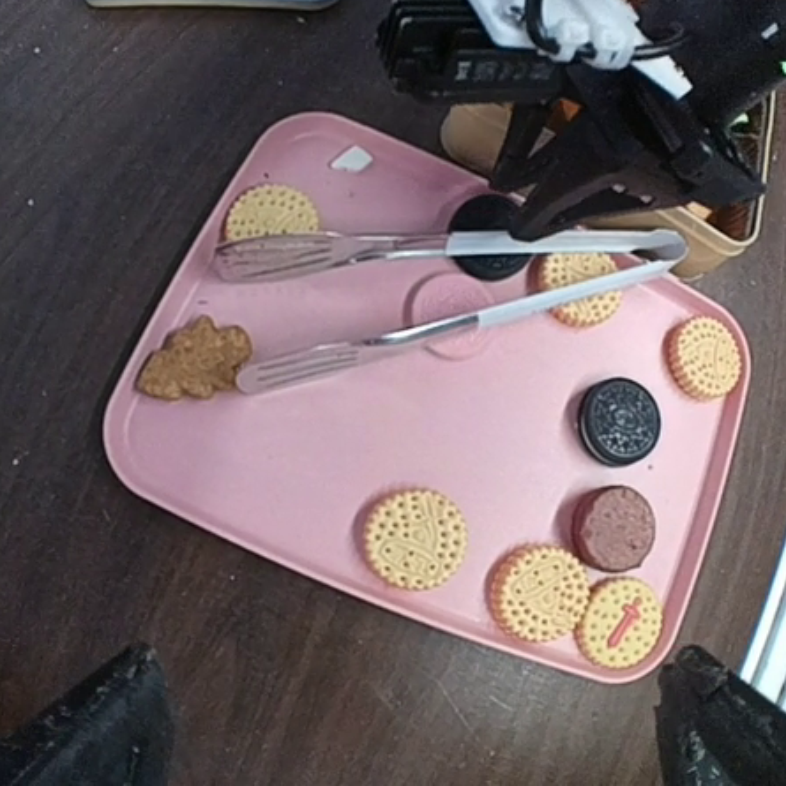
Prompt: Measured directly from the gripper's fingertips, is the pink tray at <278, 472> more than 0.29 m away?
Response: no

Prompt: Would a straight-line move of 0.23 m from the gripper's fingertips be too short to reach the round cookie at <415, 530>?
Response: no

